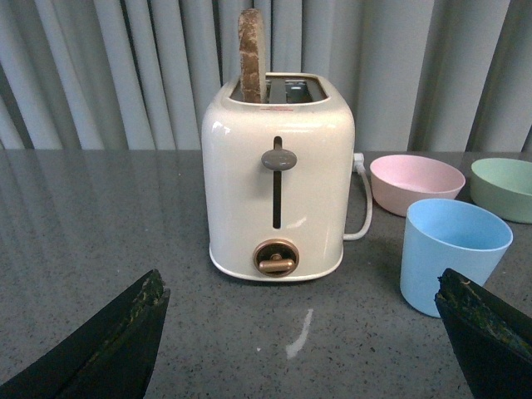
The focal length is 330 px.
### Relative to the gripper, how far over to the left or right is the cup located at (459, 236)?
Maybe 0.166 m to the right.

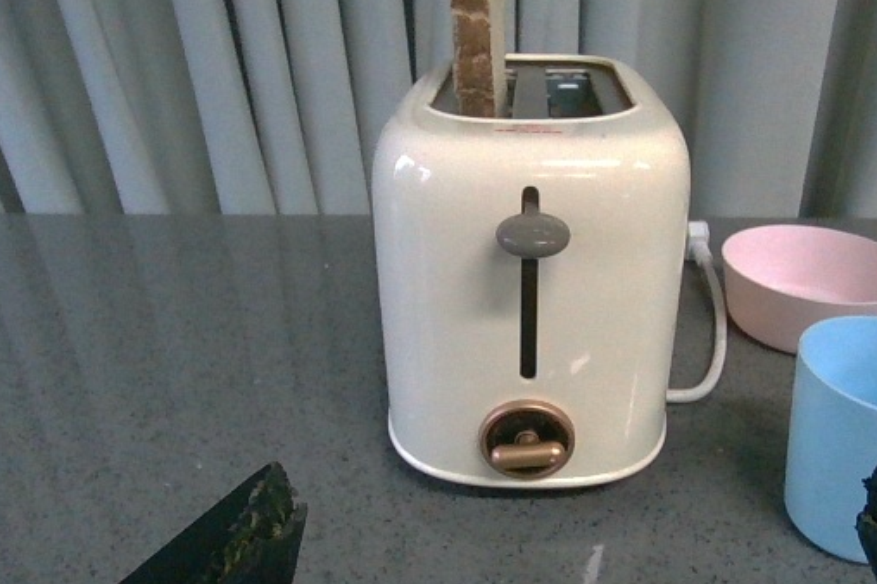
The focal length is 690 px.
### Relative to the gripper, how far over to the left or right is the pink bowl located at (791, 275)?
Maybe 0.196 m to the right.

